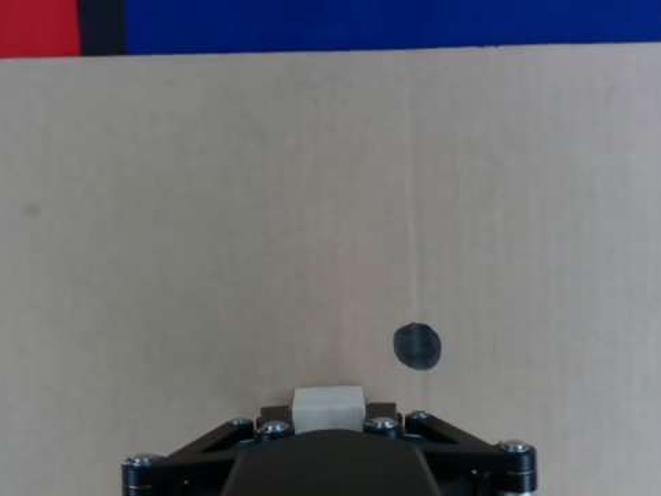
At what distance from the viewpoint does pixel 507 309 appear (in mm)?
279

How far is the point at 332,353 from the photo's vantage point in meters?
0.279

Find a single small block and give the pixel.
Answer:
[327,408]

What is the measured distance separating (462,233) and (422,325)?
0.148ft

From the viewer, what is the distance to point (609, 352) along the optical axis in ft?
0.917

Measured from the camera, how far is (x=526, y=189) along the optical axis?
27.7 centimetres

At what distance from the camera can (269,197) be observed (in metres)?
0.277

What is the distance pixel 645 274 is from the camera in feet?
0.912

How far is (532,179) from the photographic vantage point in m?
0.277

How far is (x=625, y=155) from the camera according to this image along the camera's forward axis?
0.276m

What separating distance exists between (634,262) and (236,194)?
0.590 ft

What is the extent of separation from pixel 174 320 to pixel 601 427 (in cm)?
19.8

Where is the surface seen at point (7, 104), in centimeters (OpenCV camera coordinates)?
(-14.1, -6.3, 27.5)

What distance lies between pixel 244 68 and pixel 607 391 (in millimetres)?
217

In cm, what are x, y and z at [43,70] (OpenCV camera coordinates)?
(-12.6, -7.7, 27.5)
